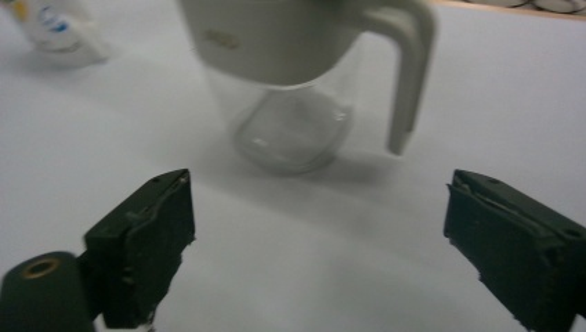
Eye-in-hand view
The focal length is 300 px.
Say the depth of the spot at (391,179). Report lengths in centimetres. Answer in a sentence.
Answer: The depth of the spot at (391,179) is 17.6 cm.
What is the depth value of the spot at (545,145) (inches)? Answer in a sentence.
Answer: From the lens, the spot at (545,145) is about 7.1 in away.
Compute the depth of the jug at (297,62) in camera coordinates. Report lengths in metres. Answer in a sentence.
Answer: The depth of the jug at (297,62) is 0.133 m.
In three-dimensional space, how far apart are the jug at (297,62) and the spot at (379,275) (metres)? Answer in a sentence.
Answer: The actual distance between the jug at (297,62) and the spot at (379,275) is close to 0.108 m.
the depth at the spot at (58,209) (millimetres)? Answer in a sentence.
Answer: The spot at (58,209) sits 183 mm from the camera.
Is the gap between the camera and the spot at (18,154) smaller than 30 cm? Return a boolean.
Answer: true
